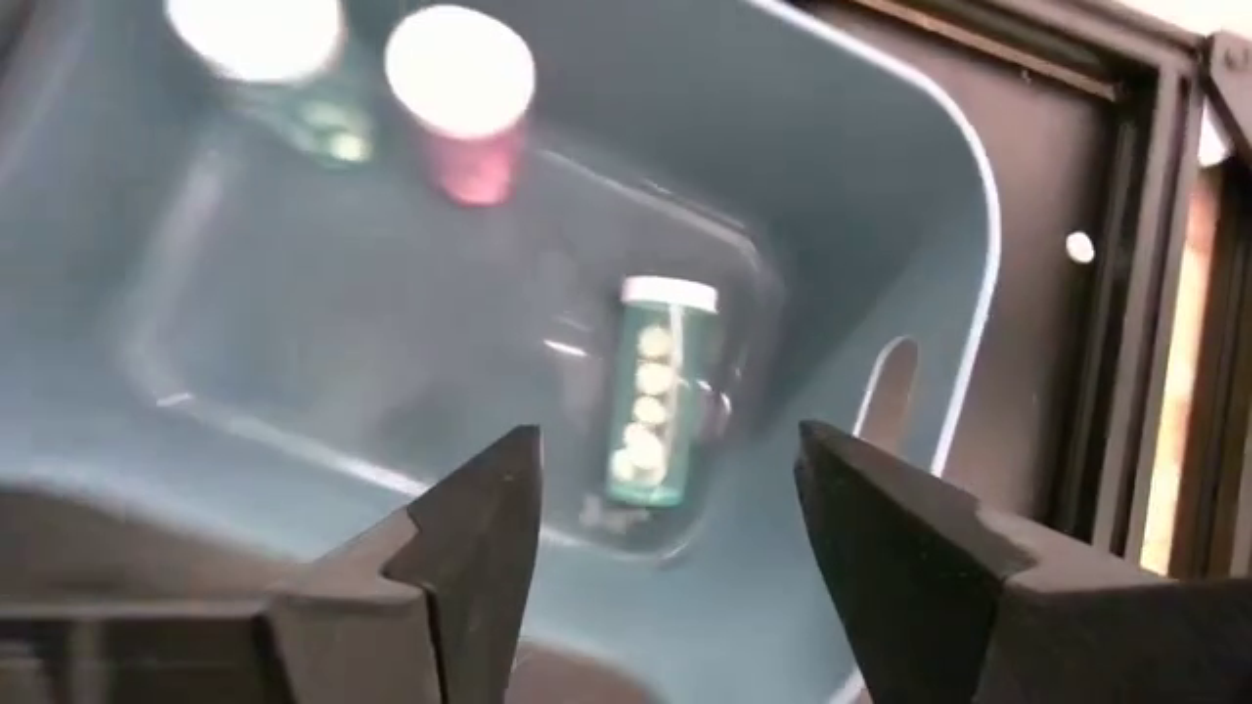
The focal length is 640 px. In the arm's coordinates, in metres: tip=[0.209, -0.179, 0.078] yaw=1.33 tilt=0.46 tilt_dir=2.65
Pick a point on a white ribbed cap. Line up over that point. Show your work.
White ribbed cap: at (646, 290)
Going straight down, the gripper lands at: (625, 436)
Error right in the image ≈ 0.006 m
Error up in the image ≈ 0.043 m
Image right, in the arm's axes = (cos(yaw), sin(yaw)) = (cos(1.33), sin(1.33)) = (0.238, 0.971)
Image up, in the arm's axes = (-sin(yaw), cos(yaw)) = (-0.971, 0.238)
Move = error right * image right + error up * image up = 0.006 * (0.238, 0.971) + 0.043 * (-0.971, 0.238) = (-0.040, 0.016) m
Target = tip + move = (0.209, -0.179) + (-0.040, 0.016) = (0.169, -0.163) m
Length of the move = sqrt((-0.040)^2 + 0.016^2) = 0.043 m
Lined up to begin with (within 0.02 m)? 0.043 >= 0.02, so no
